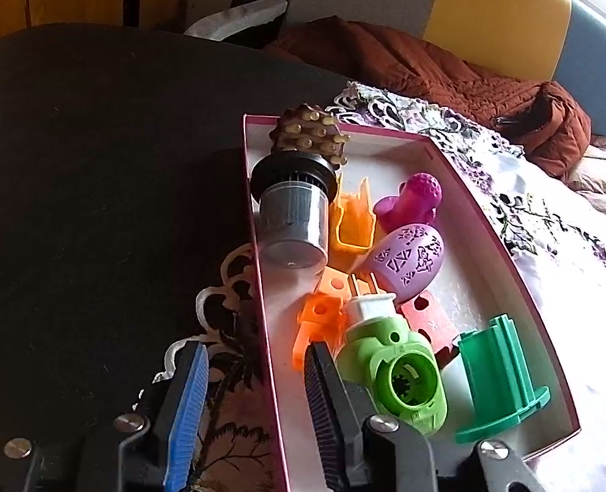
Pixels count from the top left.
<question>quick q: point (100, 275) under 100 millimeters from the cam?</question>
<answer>nope</answer>
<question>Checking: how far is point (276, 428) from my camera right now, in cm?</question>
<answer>approximately 14.3 centimeters</answer>
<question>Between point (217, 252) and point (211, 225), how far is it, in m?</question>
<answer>approximately 0.025 meters</answer>
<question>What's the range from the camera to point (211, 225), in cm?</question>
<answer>approximately 25.3 centimeters</answer>
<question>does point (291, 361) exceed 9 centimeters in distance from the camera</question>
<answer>yep</answer>
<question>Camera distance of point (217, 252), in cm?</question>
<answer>approximately 23.8 centimeters</answer>
